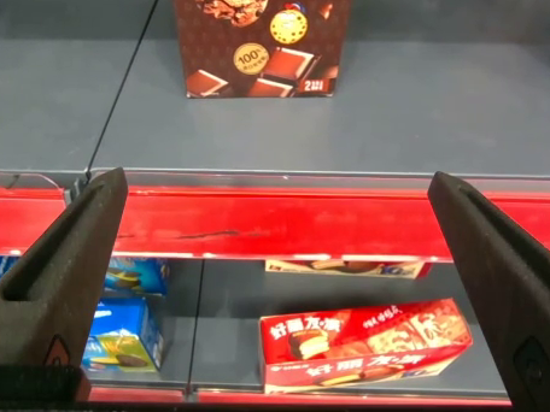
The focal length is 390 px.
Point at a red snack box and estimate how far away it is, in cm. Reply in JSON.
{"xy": [363, 339], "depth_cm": 46.8}
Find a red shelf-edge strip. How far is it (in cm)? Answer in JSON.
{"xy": [267, 224], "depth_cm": 21.9}
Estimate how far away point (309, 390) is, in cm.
52.3
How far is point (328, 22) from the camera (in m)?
0.214
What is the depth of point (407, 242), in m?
0.220
